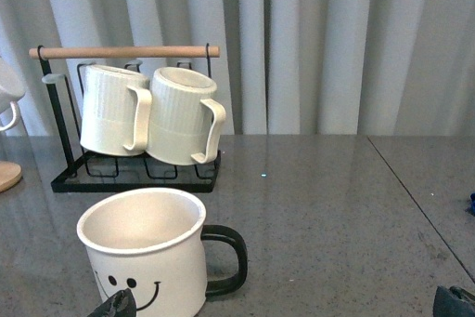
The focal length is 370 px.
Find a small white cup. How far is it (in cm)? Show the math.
Position in the image: (116, 102)
Edges: (112, 154), (119, 68)
Span in pixels = sqrt((119 - 112)^2 + (154 - 68)^2) = 86 px
Physical span: about 10.3 cm
Distance = focal length * physical span / span in pixels = 370 * 10.3 / 86 = 44.3 cm
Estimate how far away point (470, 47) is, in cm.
65.8
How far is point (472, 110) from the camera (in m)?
0.716
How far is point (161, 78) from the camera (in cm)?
41.5
